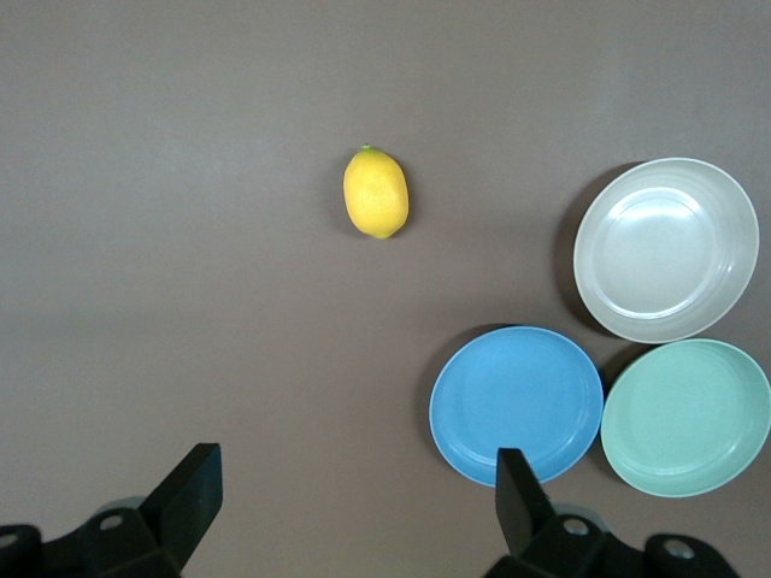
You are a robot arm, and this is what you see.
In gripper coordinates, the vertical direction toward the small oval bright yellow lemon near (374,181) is up.
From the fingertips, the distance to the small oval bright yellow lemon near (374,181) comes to 32.1 cm.
